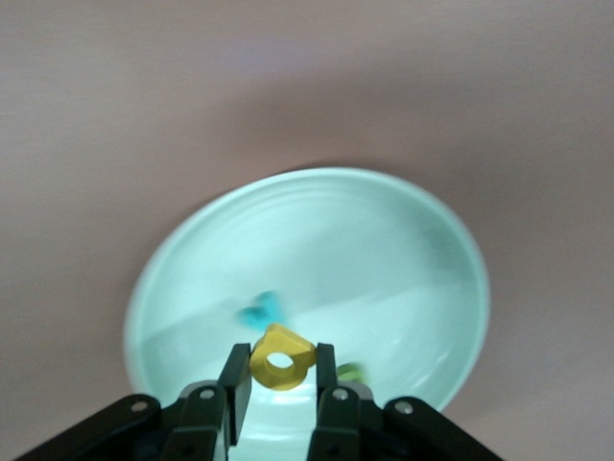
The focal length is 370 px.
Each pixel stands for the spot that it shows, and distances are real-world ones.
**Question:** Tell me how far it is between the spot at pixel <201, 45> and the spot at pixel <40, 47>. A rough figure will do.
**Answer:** 7 centimeters.

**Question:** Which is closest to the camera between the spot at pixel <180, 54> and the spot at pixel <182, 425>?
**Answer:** The spot at pixel <182, 425>.

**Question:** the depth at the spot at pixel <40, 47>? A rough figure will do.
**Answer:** 16 centimeters.

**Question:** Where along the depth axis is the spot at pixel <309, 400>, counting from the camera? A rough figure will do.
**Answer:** 25 centimeters.

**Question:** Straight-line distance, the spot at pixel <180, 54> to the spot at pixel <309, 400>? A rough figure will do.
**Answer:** 22 centimeters.

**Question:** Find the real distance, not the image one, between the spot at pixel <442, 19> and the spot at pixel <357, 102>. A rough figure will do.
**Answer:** 6 centimeters.

